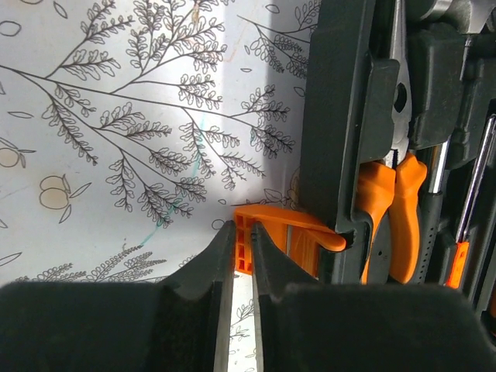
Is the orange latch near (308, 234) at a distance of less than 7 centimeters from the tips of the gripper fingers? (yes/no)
yes
